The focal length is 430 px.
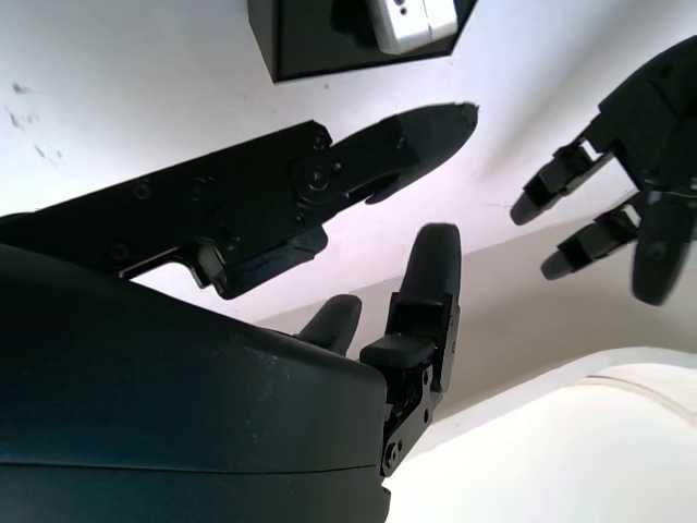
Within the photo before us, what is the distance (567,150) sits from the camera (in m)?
0.28

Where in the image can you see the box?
(315, 37)

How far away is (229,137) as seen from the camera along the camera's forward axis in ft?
0.82

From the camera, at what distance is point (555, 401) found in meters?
0.97

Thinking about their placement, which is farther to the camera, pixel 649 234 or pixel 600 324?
pixel 600 324

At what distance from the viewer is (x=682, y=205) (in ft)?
0.63

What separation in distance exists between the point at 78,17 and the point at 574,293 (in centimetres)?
97.5

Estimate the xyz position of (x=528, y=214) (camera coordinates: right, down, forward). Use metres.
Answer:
(0.133, -0.038, 0.333)

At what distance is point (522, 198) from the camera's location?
331mm

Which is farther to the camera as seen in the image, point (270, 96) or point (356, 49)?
point (270, 96)

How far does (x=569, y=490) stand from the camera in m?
0.91

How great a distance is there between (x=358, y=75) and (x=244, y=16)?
7.7 centimetres

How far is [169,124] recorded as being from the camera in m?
0.22

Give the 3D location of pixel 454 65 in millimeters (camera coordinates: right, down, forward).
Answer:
(60, -122, 264)

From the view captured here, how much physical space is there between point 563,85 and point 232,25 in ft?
0.87

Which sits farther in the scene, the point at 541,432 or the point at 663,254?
the point at 541,432

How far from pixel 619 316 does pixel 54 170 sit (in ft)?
3.45

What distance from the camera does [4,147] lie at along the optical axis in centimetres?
19.9
